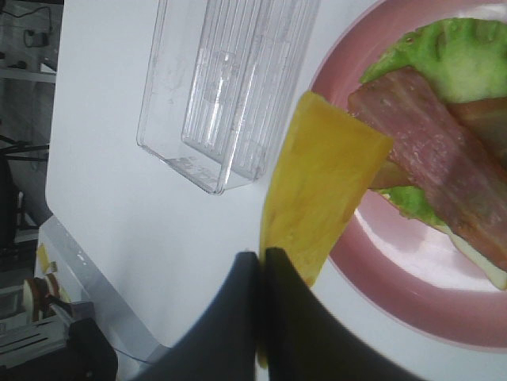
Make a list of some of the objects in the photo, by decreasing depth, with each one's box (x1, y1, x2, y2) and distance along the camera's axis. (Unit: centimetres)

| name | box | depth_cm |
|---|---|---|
| clear plastic container | [137, 0, 319, 194] | 38.5 |
| pink plate | [313, 0, 507, 349] | 25.8 |
| green lettuce leaf | [377, 186, 446, 226] | 23.7 |
| green lettuce leaf | [360, 18, 507, 103] | 21.5 |
| bacon slice | [349, 67, 507, 271] | 21.3 |

